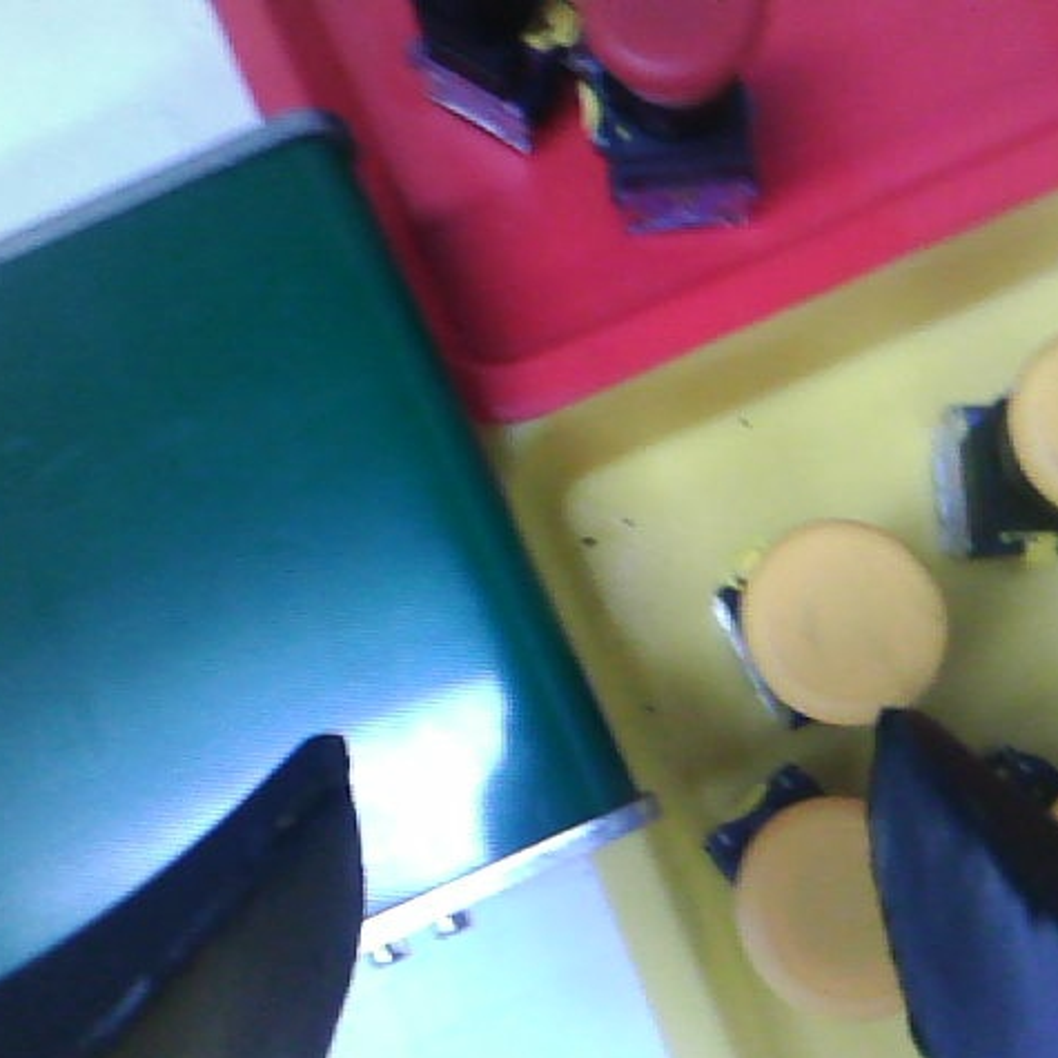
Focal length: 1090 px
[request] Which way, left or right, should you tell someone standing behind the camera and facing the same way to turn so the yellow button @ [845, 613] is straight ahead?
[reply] right
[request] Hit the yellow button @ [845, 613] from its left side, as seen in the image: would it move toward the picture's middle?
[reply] no
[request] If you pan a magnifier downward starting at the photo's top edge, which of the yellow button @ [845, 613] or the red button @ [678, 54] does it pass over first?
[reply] the red button
